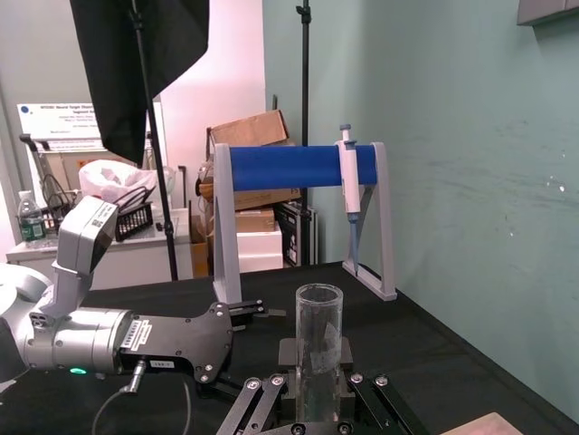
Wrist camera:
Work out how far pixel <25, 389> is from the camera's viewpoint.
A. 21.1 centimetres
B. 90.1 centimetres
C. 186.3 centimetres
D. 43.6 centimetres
D
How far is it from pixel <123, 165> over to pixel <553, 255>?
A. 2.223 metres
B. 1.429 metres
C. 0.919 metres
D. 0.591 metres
B
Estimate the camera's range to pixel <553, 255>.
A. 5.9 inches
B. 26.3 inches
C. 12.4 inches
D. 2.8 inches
B
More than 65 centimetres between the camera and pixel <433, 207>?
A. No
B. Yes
B
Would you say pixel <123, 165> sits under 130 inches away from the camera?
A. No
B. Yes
B
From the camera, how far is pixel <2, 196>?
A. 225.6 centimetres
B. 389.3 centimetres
A
